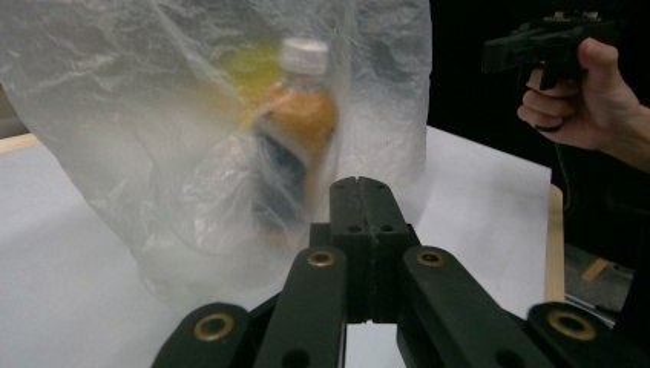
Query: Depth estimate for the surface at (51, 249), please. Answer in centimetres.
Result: The camera is 24.9 centimetres from the surface at (51, 249).
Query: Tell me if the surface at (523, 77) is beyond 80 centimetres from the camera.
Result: no
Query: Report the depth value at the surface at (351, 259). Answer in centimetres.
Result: About 8.1 centimetres from the camera.
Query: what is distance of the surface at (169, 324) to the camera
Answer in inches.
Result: Its depth is about 8.6 inches.
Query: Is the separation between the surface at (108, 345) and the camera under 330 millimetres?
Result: yes
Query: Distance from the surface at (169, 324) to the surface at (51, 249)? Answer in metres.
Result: About 0.117 metres.
